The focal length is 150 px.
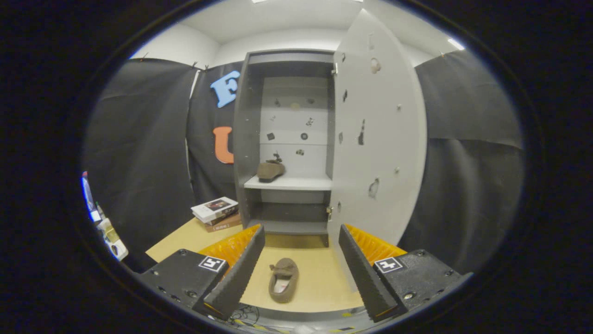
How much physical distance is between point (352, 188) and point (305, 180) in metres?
0.297

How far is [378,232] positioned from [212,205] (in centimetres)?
85.3

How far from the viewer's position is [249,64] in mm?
452

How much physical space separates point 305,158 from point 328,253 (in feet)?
1.827

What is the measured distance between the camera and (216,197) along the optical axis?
102.6cm

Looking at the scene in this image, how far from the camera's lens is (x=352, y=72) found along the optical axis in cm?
30.3

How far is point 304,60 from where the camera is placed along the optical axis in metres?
0.455

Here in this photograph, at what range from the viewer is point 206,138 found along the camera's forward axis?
0.961 meters

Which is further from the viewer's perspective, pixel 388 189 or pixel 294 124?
pixel 294 124

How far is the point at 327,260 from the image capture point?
1.637 feet

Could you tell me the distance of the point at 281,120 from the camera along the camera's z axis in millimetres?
754

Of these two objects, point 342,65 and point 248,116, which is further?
point 248,116

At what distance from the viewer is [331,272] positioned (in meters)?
0.422

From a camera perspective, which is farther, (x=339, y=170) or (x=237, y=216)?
(x=237, y=216)

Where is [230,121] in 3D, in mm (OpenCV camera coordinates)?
(-525, -405, 981)

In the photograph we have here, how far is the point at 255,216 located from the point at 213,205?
297mm

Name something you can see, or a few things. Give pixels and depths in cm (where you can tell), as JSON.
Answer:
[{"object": "counter", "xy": [319, 282]}, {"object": "shoe cabinet", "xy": [249, 139], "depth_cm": 61.5}]

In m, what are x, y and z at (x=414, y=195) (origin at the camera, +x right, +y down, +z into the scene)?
(0.140, 0.037, 0.141)
